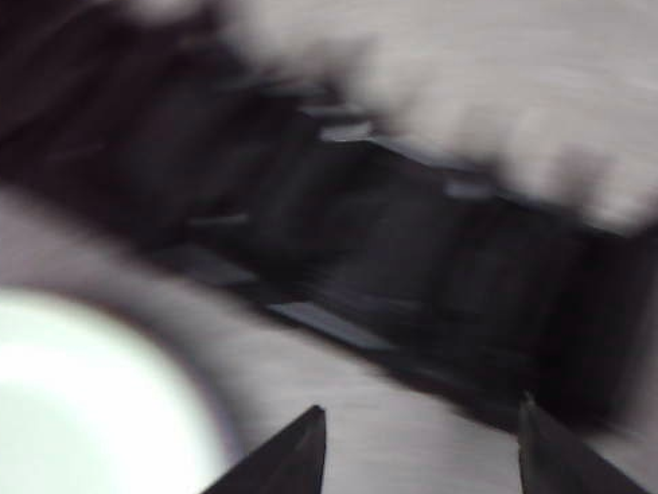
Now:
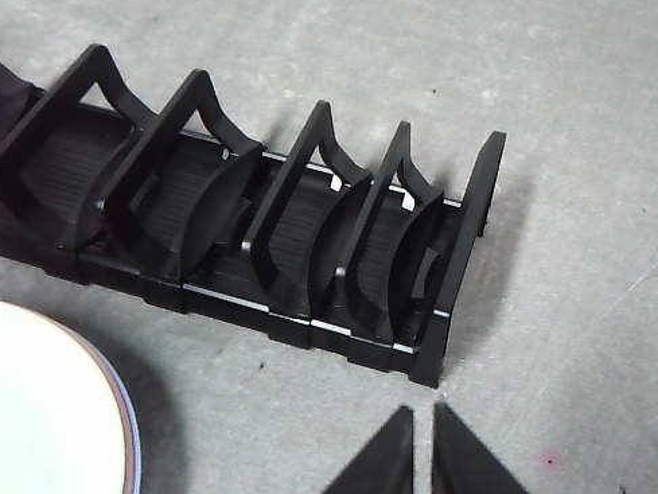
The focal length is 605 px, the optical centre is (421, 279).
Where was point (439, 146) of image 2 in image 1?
[574, 132]
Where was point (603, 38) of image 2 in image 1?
out of view
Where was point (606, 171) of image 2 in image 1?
out of view
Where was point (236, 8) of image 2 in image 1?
out of view
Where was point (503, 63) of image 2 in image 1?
[656, 28]
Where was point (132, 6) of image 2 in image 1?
out of view
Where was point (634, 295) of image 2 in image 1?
out of view
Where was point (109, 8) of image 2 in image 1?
out of view
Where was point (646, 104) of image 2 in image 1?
out of view
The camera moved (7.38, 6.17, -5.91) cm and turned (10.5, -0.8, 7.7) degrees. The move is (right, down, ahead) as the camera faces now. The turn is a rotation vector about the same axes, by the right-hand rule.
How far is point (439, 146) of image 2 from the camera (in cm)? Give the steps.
In image 1: (574, 132)
Lens distortion: small
With the camera's turn undone = (574, 132) rotated by (-10.5, 0.8, -7.7) degrees = (565, 226)
Parallax in x = 565 - 439 = 126 px
Pixels from centre = 565 - 421 = 144 px
Depth = (focal length * move right - pixels from centre * move ahead) / parallax = (605 * 7.38 - 144 * (-5.91)) / 126 = (4464.9 - (-851.04)) / 126 = 5315.94 / 126 = 42.2 cm
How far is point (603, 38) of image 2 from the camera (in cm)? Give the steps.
In image 1: out of view, so can't triangulate
Depth by eye ≈ 49.5 cm
